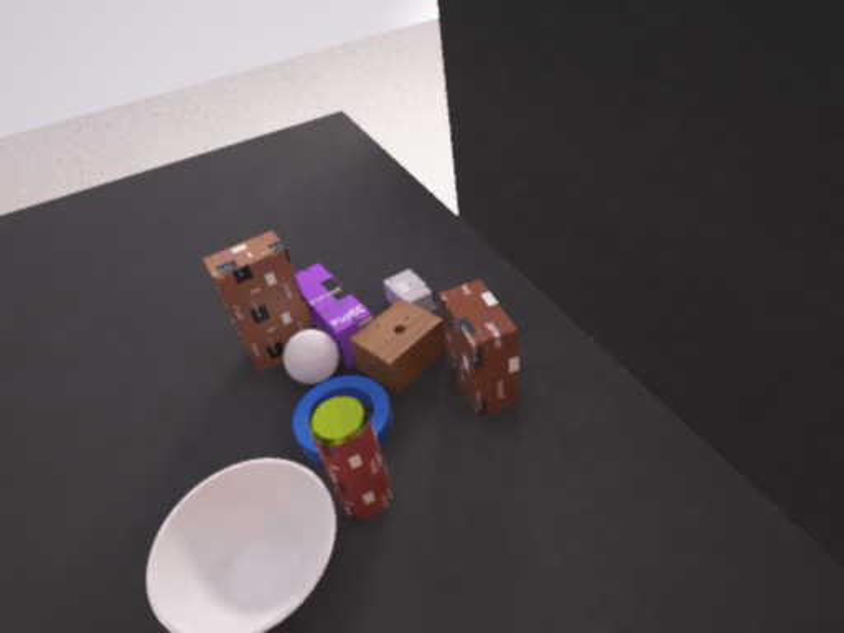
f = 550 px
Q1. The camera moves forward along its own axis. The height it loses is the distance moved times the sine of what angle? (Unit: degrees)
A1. About 42 degrees

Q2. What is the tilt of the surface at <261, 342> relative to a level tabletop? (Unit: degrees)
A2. About 90 degrees

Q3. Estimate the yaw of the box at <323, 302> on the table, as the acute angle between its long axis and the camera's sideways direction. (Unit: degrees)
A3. About 55 degrees

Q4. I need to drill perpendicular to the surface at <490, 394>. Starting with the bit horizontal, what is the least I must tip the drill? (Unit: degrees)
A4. About 0 degrees

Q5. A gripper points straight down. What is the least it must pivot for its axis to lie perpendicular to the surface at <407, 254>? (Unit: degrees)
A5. About 0 degrees

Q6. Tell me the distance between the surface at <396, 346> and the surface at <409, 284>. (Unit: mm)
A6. About 142 mm

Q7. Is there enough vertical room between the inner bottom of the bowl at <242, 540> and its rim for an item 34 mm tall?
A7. Yep

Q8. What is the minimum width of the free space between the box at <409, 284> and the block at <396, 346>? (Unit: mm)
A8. About 10 mm

